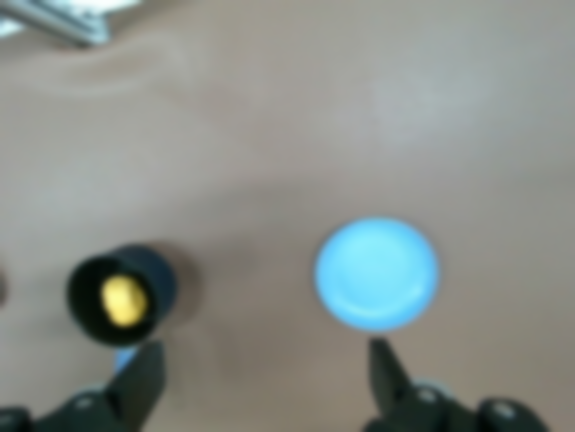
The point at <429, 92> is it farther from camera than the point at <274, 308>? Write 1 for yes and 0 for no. 0
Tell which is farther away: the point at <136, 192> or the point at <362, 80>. point at <136, 192>
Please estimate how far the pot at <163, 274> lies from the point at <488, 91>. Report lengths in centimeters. 61.6
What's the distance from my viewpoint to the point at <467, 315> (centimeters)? 60.9
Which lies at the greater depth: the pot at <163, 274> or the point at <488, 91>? pot at <163, 274>
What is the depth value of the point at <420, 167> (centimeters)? 56.9
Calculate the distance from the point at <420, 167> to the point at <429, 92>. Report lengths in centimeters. 11.8
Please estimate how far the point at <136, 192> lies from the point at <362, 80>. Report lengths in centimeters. 44.3
